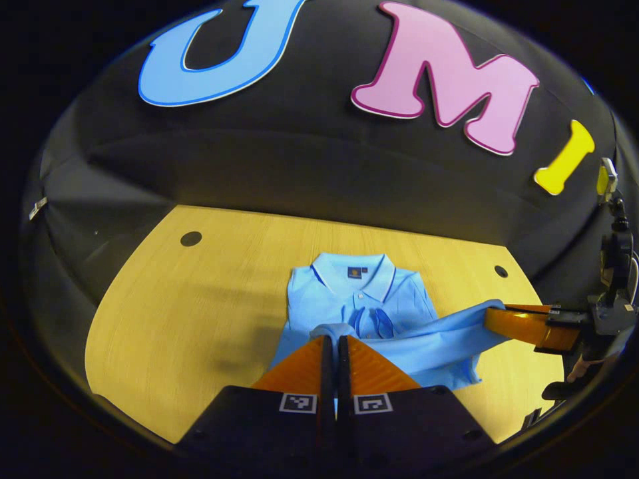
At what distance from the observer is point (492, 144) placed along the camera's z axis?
0.264 metres

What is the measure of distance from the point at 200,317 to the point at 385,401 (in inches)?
12.97

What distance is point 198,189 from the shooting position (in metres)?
0.429

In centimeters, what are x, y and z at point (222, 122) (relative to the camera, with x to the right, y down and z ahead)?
(-16.9, -22.5, 28.3)

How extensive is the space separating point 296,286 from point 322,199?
216 millimetres

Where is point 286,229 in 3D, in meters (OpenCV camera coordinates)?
(-0.077, -0.025, 0.490)

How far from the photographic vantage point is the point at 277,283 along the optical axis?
367 millimetres

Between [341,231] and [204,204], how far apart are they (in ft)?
1.177

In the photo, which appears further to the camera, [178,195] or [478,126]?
[178,195]

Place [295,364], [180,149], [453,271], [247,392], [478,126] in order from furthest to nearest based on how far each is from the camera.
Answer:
[453,271], [180,149], [478,126], [295,364], [247,392]

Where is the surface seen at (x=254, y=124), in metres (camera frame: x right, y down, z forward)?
(-0.111, -0.214, 0.293)

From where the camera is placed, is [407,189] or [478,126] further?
[407,189]

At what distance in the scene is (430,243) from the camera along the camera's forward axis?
51.1cm

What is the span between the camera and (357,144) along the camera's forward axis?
0.321m

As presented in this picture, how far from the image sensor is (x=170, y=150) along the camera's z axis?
31.6 cm

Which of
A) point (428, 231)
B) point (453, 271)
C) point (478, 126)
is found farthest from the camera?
point (428, 231)

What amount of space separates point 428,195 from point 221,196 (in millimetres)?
466

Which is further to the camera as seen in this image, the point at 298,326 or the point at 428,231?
the point at 428,231

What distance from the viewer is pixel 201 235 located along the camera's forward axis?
443 mm

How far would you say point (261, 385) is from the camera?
7.4 centimetres

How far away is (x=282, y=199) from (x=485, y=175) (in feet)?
1.473

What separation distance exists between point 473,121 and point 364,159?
223mm

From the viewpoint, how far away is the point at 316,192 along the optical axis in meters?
0.433
